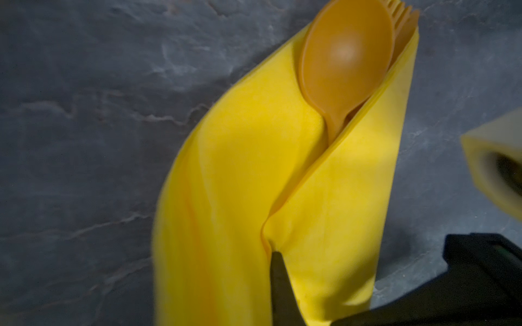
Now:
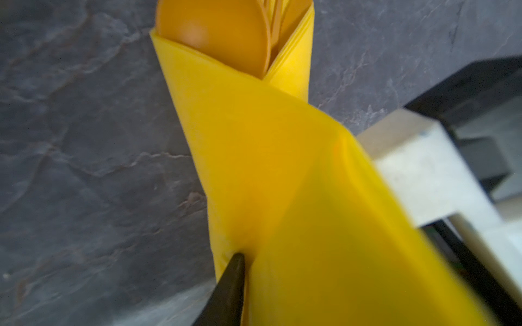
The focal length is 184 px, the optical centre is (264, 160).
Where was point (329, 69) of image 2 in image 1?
[450, 94]
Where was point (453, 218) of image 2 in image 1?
out of view
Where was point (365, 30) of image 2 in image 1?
[477, 69]
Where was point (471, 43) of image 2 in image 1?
out of view
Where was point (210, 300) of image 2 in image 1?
on the gripper
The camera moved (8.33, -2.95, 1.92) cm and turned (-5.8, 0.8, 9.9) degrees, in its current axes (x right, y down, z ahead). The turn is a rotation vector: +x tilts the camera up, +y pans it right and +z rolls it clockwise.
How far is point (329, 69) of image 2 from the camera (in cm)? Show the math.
Match in image 1: (450, 94)
Lens distortion: small, but non-square pixels can throw off triangulation
Estimated depth ≈ 10.9 cm
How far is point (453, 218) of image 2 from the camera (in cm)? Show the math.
Match in image 1: out of view, so can't triangulate
Estimated depth ≈ 5.6 cm
